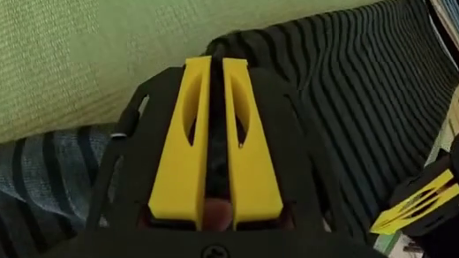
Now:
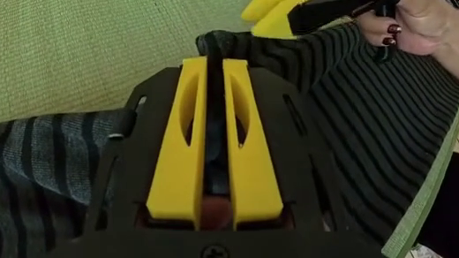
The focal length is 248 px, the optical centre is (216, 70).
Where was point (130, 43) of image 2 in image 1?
[126, 29]
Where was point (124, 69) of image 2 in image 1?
[121, 63]
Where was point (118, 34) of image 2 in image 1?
[112, 17]
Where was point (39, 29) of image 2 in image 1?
[12, 11]
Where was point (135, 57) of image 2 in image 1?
[134, 48]
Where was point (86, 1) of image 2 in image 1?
out of view
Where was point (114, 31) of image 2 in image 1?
[106, 12]
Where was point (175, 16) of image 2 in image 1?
out of view
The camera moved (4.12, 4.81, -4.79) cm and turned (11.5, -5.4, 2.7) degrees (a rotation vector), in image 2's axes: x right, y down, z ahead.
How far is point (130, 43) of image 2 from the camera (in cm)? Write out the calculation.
Match in image 1: (126, 29)
Lens distortion: small
Without the rotation = (126, 29) rotated by (-11.5, 5.4, -2.7) degrees = (152, 83)
Disparity in y = 83 - 43 = 40 px
Pixels from centre = 83 - 70 = 13 px
Depth = (focal length * move down - pixels from centre * move ahead) / disparity = (248 * 4.81 - 13 * (-4.79)) / 40 = (1192.88 - (-62.27)) / 40 = 1255.15 / 40 = 31.4 cm
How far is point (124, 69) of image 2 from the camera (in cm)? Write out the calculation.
Match in image 1: (121, 63)
Lens distortion: small
Without the rotation = (121, 63) rotated by (-11.5, 5.4, -2.7) degrees = (147, 117)
Disparity in y = 117 - 69 = 48 px
Pixels from centre = 117 - 70 = 47 px
Depth = (focal length * move down - pixels from centre * move ahead) / disparity = (248 * 4.81 - 47 * (-4.79)) / 48 = (1192.88 - (-225.13)) / 48 = 1418.01 / 48 = 29.5 cm
